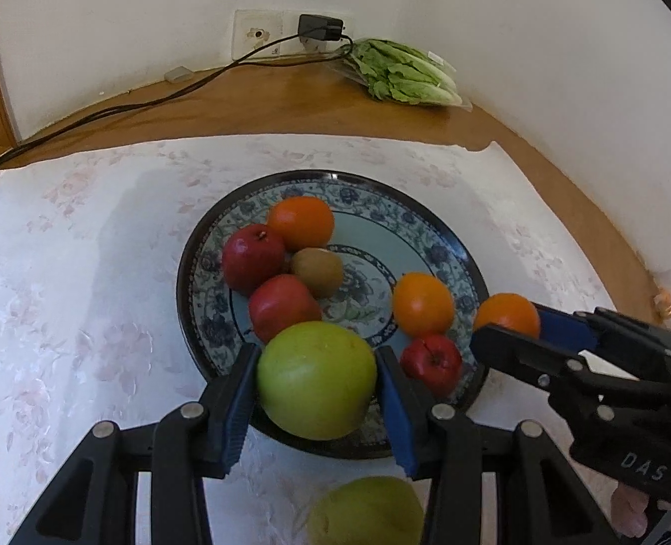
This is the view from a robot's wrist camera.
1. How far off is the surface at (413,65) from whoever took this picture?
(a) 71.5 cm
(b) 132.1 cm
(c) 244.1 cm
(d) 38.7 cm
(d) 38.7 cm
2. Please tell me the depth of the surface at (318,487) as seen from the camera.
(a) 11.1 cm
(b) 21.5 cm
(a) 11.1 cm
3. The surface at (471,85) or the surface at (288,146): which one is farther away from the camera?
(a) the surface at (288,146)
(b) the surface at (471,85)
(b) the surface at (471,85)
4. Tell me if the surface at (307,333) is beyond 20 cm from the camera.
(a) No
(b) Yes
(a) No
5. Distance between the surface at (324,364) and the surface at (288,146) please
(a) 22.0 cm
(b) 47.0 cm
(a) 22.0 cm
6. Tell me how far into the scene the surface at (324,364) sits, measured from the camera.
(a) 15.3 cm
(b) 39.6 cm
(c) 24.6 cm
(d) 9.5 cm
(d) 9.5 cm
